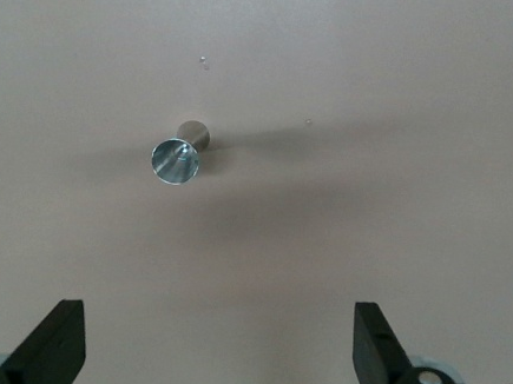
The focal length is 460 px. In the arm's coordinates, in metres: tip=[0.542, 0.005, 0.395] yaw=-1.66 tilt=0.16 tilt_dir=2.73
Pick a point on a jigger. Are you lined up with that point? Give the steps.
Jigger: at (178, 156)
Where the gripper would land: (258, 109)
Offset right in the picture ≈ -0.077 m
Offset up in the picture ≈ -0.026 m
Picture right, in the arm's axes = (cos(yaw), sin(yaw)) = (cos(-1.66), sin(-1.66)) = (-0.089, -0.996)
Picture up, in the arm's axes = (-sin(yaw), cos(yaw)) = (0.996, -0.089)
Move = offset right × picture right + offset up × picture up = -0.077 × (-0.089, -0.996) + (-0.026) × (0.996, -0.089) = (-0.019, 0.079) m
Goal = tip + move = (0.542, 0.005) + (-0.019, 0.079) = (0.523, 0.084) m
Length of the move = √((-0.019)² + 0.079²) = 0.081 m
Lined up (within 0.02 m)? 0.081 ≥ 0.02, so no
